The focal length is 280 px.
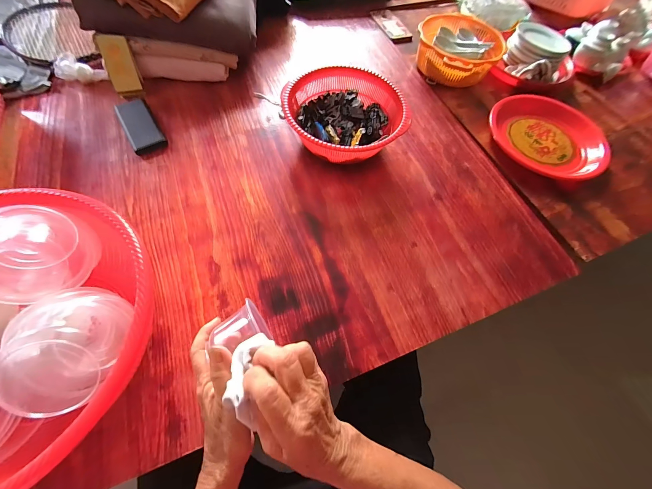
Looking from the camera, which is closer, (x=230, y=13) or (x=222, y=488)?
(x=222, y=488)

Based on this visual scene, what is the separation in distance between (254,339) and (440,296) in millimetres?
324

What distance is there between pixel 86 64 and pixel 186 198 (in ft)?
1.49

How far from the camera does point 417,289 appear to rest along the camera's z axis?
0.47m

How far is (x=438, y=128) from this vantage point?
640 millimetres

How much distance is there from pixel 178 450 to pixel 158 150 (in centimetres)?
52.1

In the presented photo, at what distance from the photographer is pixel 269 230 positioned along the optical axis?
1.624 feet

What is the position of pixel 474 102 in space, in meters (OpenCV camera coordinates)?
(0.371, -0.355, 0.693)

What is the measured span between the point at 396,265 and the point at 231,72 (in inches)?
24.03

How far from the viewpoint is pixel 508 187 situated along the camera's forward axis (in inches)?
22.78

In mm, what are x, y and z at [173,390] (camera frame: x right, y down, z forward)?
(-207, 198, 376)

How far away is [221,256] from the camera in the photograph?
1.531 feet

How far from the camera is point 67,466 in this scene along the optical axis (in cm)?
33.3

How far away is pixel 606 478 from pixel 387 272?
625 mm

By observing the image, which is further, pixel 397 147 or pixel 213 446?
pixel 397 147

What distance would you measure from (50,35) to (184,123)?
0.48 meters

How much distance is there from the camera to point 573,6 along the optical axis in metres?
0.87

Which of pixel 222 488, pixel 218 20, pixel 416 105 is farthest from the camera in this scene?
pixel 416 105

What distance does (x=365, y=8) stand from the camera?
877mm

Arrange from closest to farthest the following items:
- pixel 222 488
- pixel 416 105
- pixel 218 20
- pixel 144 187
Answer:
pixel 222 488 < pixel 144 187 < pixel 218 20 < pixel 416 105

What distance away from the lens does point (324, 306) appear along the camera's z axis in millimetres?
441

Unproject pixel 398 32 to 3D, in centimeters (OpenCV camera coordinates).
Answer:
(21.0, -61.8, 80.6)

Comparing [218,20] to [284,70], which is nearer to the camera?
[218,20]
